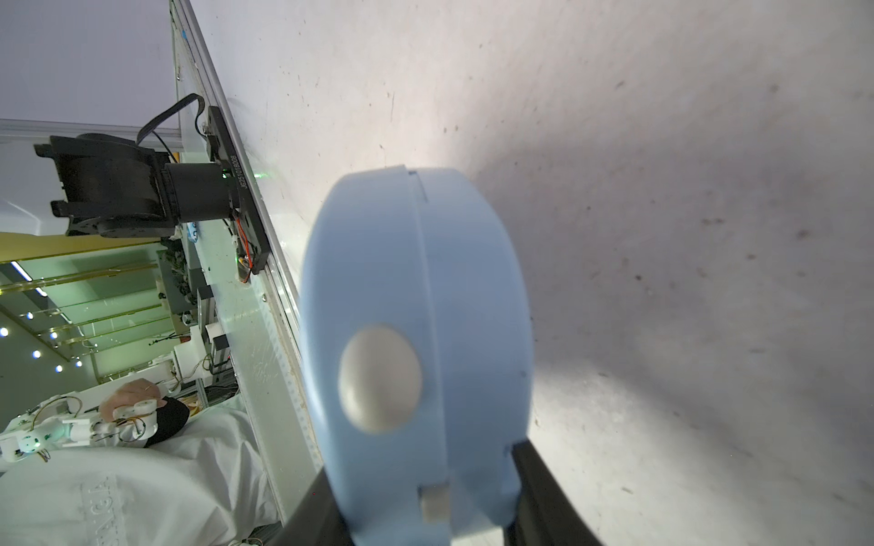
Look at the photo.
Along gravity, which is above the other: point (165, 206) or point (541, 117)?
Point (165, 206).
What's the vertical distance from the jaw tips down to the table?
Approximately 4.9 centimeters.
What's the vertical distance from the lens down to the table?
Approximately 10.1 centimeters.
